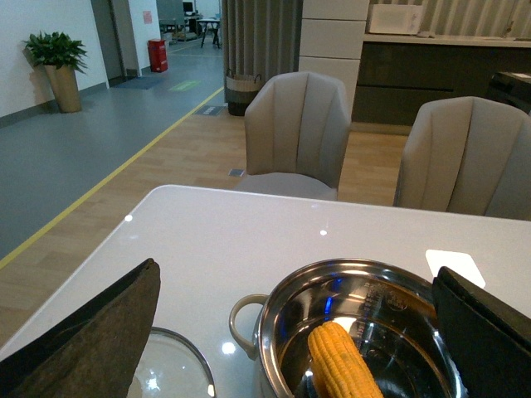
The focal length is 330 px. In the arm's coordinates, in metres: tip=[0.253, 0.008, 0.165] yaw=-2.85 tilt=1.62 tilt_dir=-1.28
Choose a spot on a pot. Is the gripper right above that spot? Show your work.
Pot: at (366, 332)
Where the gripper would land: below the image
Error right in the image ≈ 0.127 m
Error up in the image ≈ 0.217 m
Image right, in the arm's axes = (cos(yaw), sin(yaw)) = (cos(-2.85), sin(-2.85)) = (-0.958, -0.287)
Image up, in the arm's axes = (-sin(yaw), cos(yaw)) = (0.287, -0.958)
Move = error right × image right + error up × image up = 0.127 × (-0.958, -0.287) + 0.217 × (0.287, -0.958) = (-0.059, -0.244) m
New position = tip + move = (0.253, 0.008) + (-0.059, -0.244) = (0.194, -0.236) m
Distance to move = √((-0.059)² + (-0.244)²) = 0.251 m
Lined up (within 0.02 m)? 0.251 ≥ 0.02, so no
